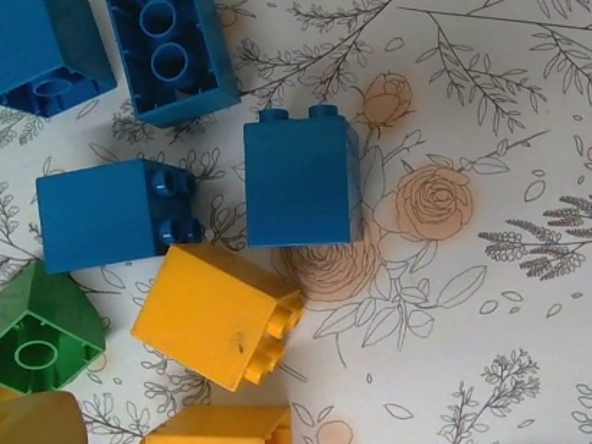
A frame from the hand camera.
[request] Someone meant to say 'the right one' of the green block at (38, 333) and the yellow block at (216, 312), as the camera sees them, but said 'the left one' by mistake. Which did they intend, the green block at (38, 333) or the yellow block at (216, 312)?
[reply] the yellow block
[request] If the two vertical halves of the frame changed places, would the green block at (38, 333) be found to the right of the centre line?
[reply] yes
